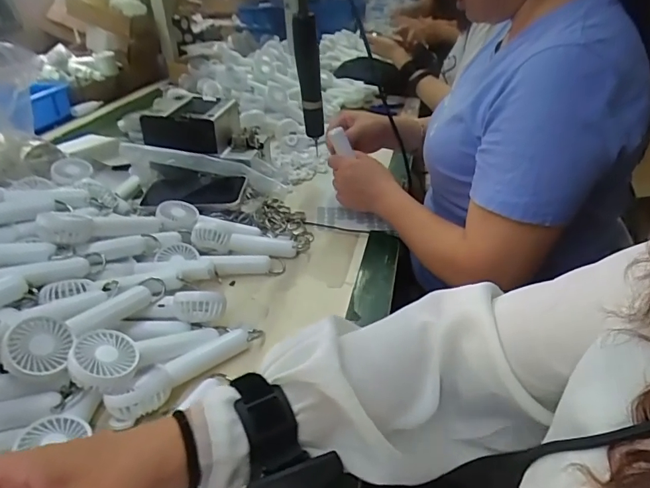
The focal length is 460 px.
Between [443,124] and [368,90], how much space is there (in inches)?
29.12

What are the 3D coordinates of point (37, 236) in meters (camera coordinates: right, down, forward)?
(-0.332, -0.009, 0.541)

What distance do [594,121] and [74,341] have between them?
551 millimetres

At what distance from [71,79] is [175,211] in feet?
2.98

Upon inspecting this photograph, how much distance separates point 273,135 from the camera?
1.05 m

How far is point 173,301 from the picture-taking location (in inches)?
20.43

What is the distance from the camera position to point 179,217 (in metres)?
0.66

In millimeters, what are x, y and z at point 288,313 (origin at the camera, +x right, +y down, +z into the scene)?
(-44, 86, 565)

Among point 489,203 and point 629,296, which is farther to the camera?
point 489,203

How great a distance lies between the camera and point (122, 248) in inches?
23.15

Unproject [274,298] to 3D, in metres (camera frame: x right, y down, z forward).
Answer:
(-0.064, 0.069, 0.589)

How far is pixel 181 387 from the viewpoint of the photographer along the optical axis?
470 mm

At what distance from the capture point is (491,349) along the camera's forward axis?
0.32 metres

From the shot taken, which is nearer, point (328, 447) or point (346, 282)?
point (328, 447)

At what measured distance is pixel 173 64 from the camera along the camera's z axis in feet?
5.20

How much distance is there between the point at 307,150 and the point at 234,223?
0.32m

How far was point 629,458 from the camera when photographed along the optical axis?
7.97 inches

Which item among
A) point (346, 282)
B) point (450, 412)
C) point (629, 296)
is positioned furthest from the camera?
point (346, 282)

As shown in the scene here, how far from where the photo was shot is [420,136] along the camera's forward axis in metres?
0.84

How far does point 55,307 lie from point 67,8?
1.38 metres

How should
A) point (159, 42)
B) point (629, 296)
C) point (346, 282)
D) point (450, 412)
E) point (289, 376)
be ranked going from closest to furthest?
point (629, 296) < point (289, 376) < point (450, 412) < point (346, 282) < point (159, 42)

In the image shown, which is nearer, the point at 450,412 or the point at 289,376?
the point at 289,376

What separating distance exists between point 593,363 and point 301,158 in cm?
75.0
